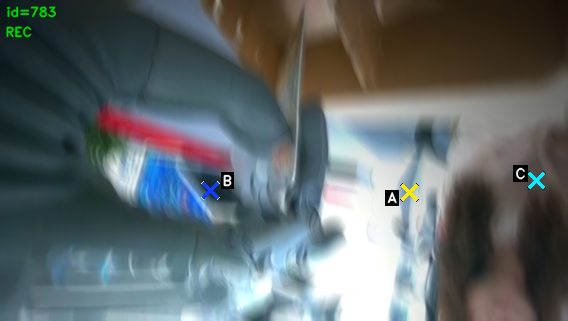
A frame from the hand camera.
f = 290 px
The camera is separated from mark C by 25.5 inches.
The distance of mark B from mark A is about 110.1 inches.
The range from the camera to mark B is 42.3 inches.
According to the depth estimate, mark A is 129.3 inches from the camera.
